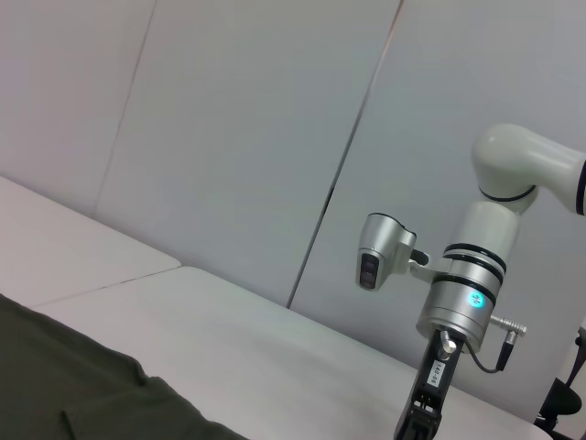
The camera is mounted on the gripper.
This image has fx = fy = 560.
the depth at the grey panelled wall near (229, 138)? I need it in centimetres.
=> 90.1
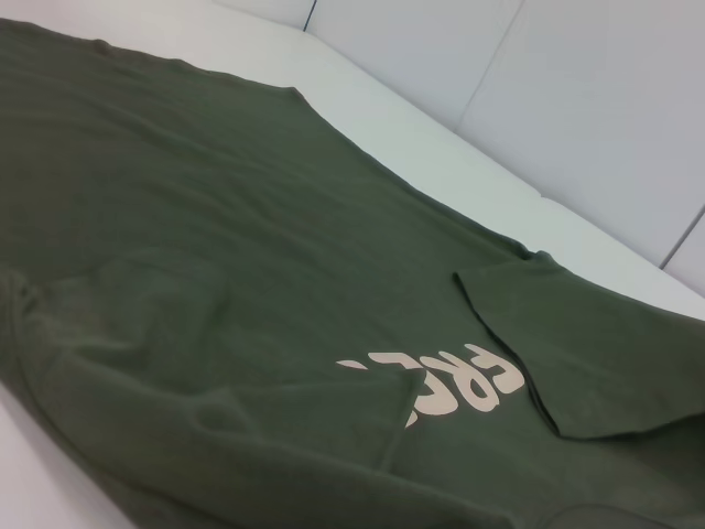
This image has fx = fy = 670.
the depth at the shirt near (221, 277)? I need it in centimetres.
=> 39.4
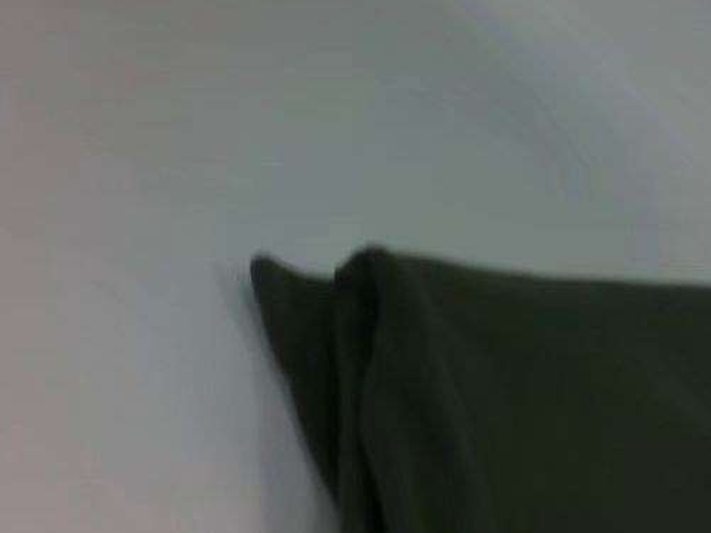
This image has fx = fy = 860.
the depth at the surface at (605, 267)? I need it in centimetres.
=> 46.8
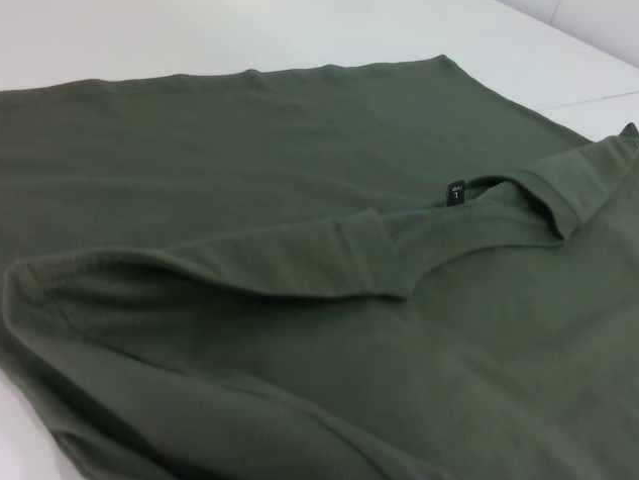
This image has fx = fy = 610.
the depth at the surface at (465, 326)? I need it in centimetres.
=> 33.1
